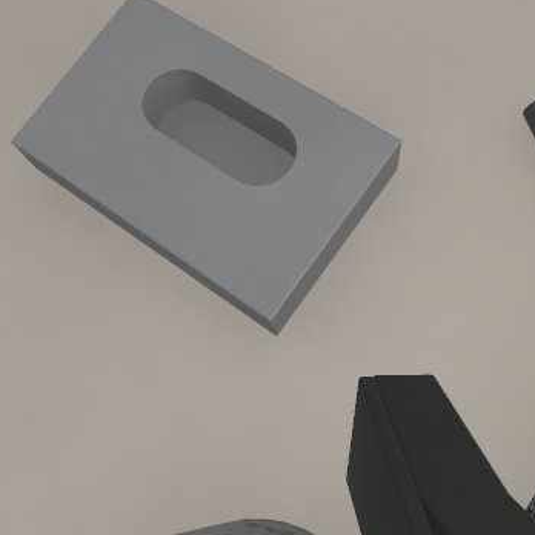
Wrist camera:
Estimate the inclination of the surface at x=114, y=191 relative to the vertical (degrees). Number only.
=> 90
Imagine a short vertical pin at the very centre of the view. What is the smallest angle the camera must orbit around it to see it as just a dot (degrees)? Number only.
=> 17
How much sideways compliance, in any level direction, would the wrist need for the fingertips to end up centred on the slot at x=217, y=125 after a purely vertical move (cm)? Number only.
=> 9
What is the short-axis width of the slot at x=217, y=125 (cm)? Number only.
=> 2
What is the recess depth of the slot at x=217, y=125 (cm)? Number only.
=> 2
